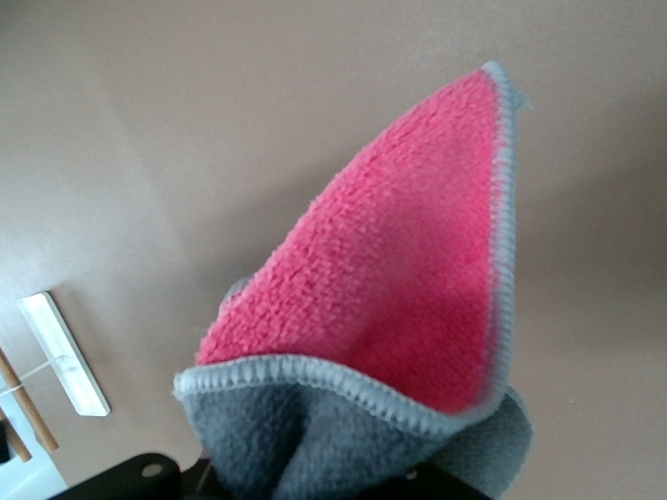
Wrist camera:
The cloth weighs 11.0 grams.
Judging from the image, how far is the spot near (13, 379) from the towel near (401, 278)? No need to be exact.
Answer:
~918 mm.
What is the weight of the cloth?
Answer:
The cloth weighs 11.0 grams.
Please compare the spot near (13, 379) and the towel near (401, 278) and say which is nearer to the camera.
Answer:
The towel.
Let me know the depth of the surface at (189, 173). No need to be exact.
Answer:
~530 mm.
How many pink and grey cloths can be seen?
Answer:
There is one pink and grey cloth.
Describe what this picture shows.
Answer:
A fuzzy two-toned cloth with a stitched edge is bunched up in front of a plain beige surface, with black parts at the bottom edge and a white rectangular object off to the left.
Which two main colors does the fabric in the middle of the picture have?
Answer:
The fabric is pink and grey.
